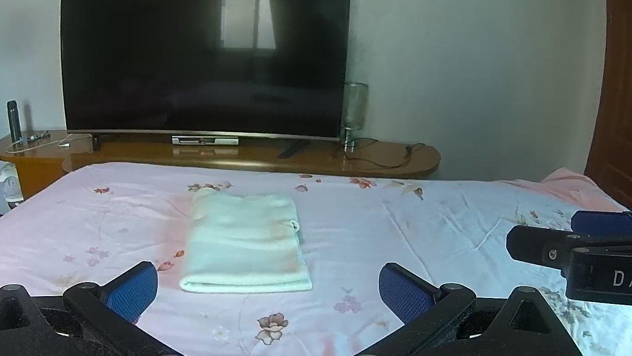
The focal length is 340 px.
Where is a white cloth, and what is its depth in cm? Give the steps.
Location: (244, 242)
Edges: (186, 242), (299, 242)
Span in the image = 299 - 186 = 113 px
Actual span ≈ 18.5 cm
Depth = focal length · actual span / span in the image = 340 · 18.5 / 113 = 55.7 cm
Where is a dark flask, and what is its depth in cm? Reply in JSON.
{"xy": [12, 119], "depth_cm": 135.1}
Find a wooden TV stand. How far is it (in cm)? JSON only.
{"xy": [396, 160], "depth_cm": 129.2}
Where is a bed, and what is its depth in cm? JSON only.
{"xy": [43, 233], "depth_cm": 52.0}
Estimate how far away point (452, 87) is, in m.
1.43
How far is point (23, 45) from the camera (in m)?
1.38
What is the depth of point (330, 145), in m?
1.42
